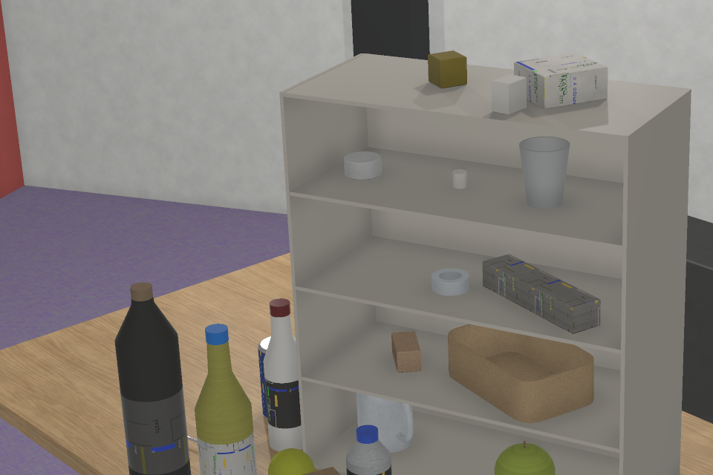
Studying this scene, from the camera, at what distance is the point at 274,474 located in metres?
2.26

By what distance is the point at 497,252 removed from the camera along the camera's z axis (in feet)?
7.63

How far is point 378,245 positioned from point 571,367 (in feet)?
1.15

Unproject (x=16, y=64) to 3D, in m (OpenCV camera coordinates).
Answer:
(-1.251, -0.636, 5.945)

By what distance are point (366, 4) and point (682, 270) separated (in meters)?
3.16

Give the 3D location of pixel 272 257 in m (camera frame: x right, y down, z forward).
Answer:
(-0.276, 0.065, 5.327)

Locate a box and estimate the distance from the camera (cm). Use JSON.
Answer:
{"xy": [406, 352], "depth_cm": 230.2}

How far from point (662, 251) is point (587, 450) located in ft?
1.33

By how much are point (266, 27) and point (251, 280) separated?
8.398 ft

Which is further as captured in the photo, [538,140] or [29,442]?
[29,442]

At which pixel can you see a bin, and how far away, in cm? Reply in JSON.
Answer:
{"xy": [523, 365], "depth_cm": 230.9}

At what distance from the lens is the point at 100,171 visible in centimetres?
596.2

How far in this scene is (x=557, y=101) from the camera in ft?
6.69

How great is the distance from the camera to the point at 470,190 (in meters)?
2.19

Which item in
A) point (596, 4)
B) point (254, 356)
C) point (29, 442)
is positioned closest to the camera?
point (254, 356)

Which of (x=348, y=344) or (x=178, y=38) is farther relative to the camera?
(x=178, y=38)

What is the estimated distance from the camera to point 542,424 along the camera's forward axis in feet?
7.04

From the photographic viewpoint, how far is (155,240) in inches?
217.21

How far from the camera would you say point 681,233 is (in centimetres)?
214.1
